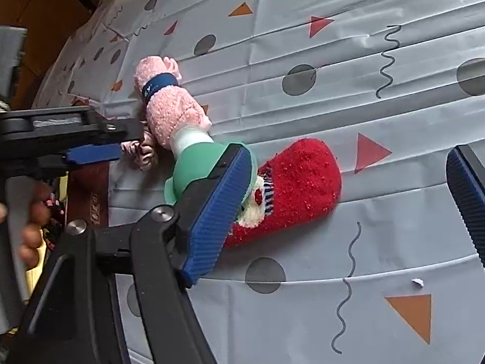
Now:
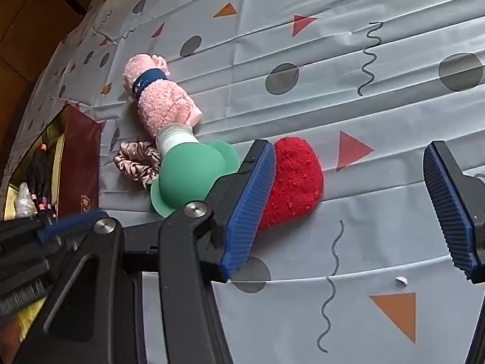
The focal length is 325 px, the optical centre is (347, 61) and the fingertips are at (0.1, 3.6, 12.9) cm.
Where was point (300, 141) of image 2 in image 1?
[318, 142]
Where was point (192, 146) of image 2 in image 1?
[207, 146]
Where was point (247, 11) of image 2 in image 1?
[263, 11]
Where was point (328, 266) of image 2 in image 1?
[344, 267]
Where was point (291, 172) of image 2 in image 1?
[309, 173]
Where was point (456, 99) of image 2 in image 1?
[474, 103]
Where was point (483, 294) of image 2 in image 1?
out of view
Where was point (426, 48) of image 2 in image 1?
[444, 52]
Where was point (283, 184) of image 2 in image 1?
[301, 185]
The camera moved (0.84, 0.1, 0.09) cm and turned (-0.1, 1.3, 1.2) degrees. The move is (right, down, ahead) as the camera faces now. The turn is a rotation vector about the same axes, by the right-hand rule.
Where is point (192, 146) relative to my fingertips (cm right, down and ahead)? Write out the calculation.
In image 1: (207, 146)
Lens distortion: too large to triangulate
Depth ~ 20.1 cm
Right of the camera ~ -10.7 cm
Down from the camera ~ 5.9 cm
From the fingertips = (right, down, depth) - fingertips = (-10.7, 5.9, 20.1) - (0.1, 3.6, 12.9) = (-10.8, 2.3, 7.2) cm
Is that point where the fingertips would close? no
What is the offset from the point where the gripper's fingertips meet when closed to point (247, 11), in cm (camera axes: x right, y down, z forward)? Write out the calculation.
In image 1: (263, 11)
Lens distortion: small
Corrected for the turn = (263, 11) rotated by (0.1, -1.3, -1.2) degrees = (254, 12)
Parallax in x = 254 - 247 = 7 px, too small to triangulate
Depth ~ 33.2 cm
Right of the camera ~ -10.7 cm
Down from the camera ~ -5.3 cm
From the fingertips = (right, down, depth) - fingertips = (-10.7, -5.3, 33.2) - (0.1, 3.6, 12.9) = (-10.8, -8.9, 20.3) cm
Is that point where the fingertips would close? no
